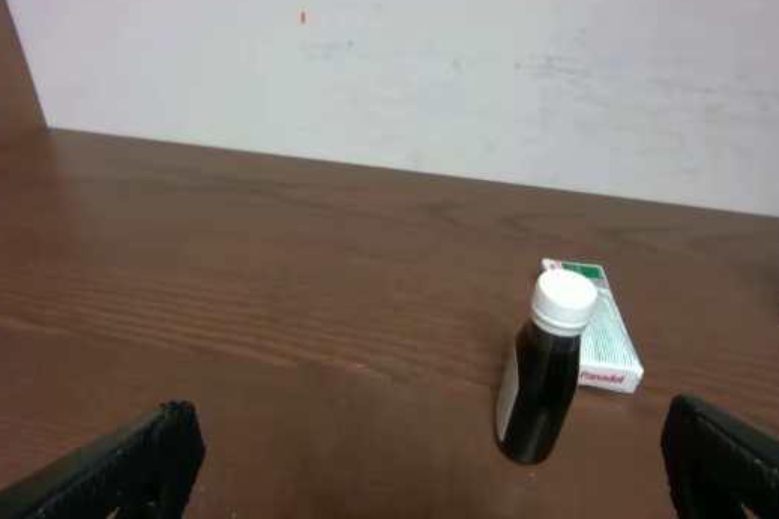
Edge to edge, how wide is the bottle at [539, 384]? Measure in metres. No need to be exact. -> Looks like 0.03 m.
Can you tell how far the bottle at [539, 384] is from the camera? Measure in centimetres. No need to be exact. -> Somewhere near 25 cm.
